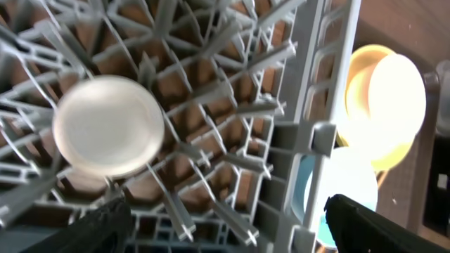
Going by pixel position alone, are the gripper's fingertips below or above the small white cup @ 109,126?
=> below
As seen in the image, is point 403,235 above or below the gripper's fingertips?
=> below
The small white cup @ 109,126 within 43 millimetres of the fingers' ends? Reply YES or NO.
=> NO
